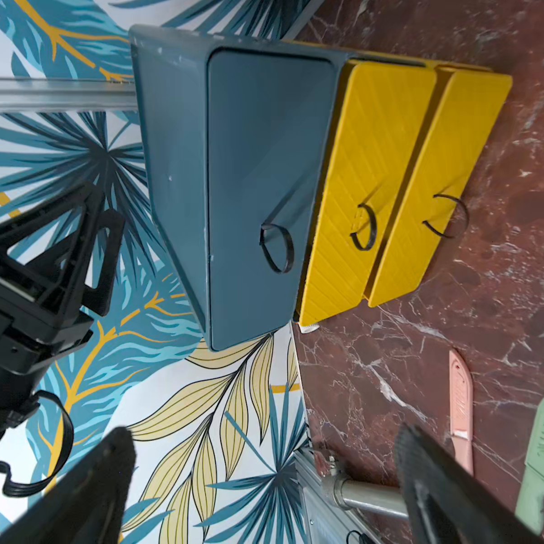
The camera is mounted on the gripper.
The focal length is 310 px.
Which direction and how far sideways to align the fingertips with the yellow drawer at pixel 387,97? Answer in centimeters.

Right 7.2 centimeters.

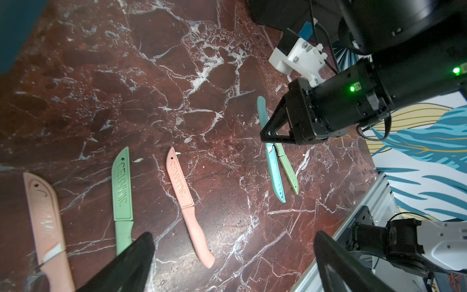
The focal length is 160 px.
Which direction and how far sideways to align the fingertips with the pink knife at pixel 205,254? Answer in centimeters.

Left 4.0 centimeters.

